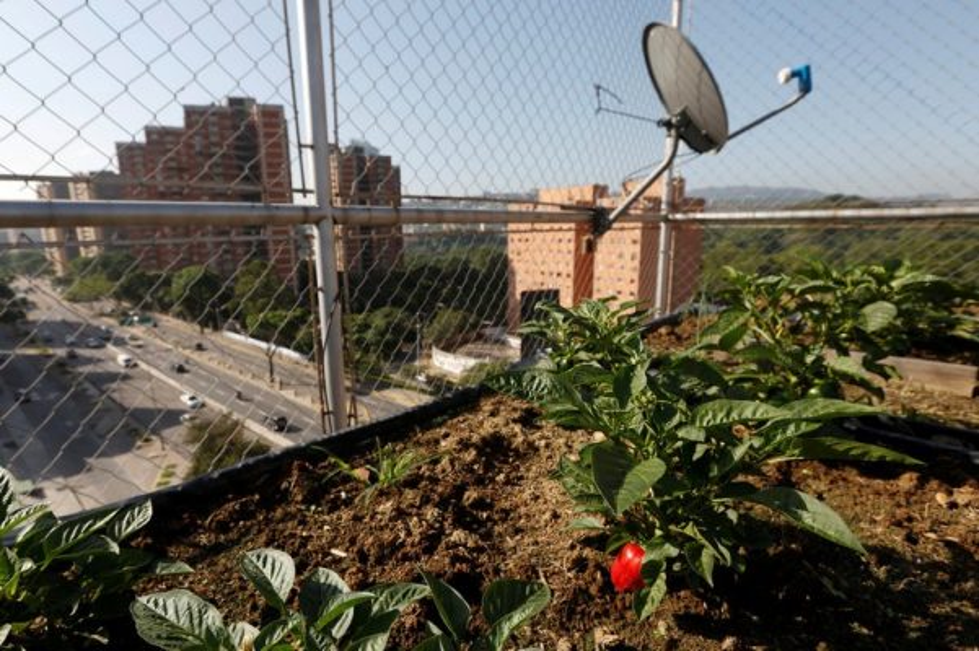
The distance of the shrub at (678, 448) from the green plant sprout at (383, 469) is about 39.3 centimeters.
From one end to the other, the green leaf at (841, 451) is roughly 13.8 centimeters.
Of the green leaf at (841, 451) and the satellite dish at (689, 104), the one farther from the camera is the satellite dish.
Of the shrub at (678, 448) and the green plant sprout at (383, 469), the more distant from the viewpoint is the green plant sprout.
